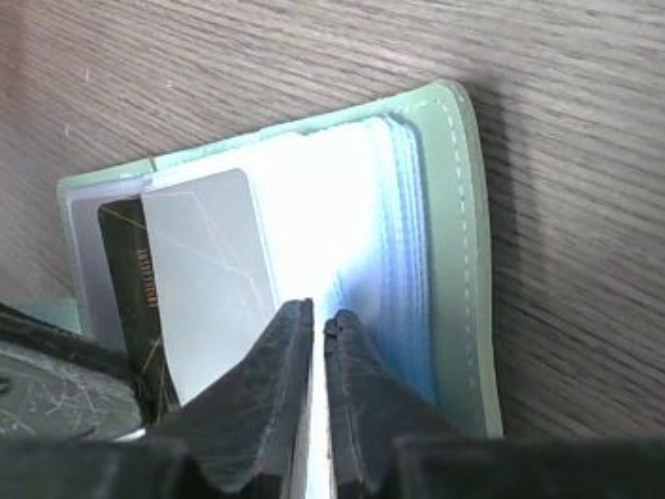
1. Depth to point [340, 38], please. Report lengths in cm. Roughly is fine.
15
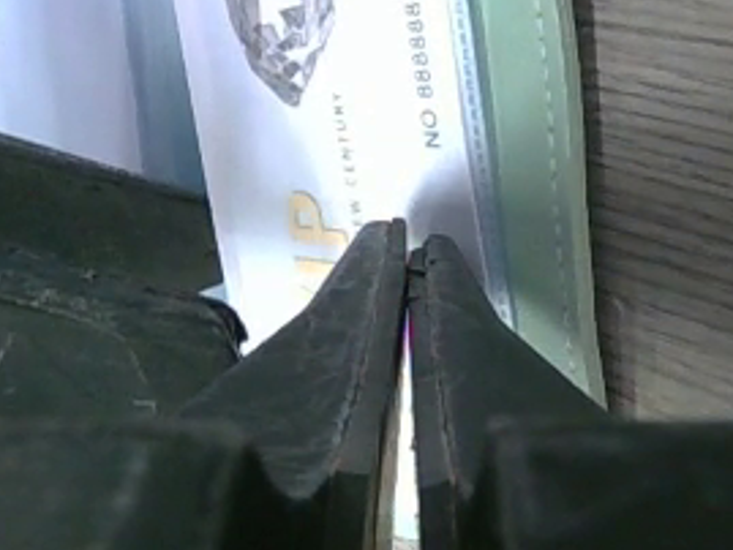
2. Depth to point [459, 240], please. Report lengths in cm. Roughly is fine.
15
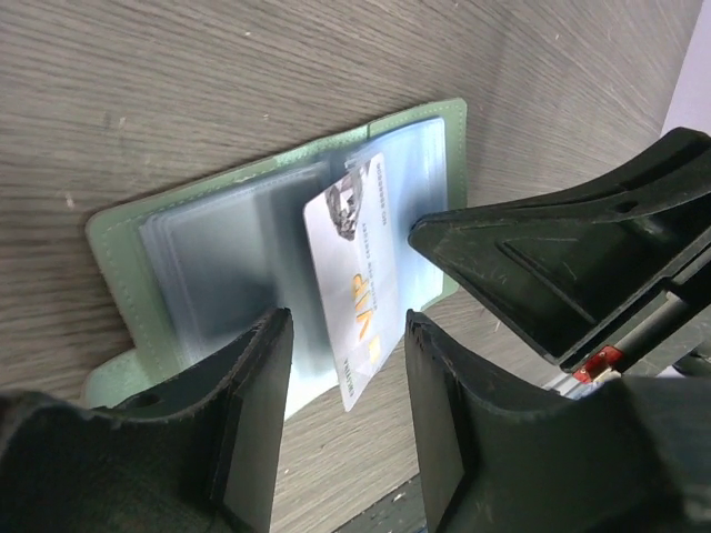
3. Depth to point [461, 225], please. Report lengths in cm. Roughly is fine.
18
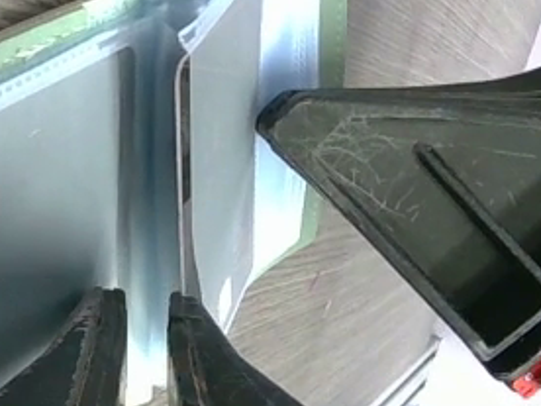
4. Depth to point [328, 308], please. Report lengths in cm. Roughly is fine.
34
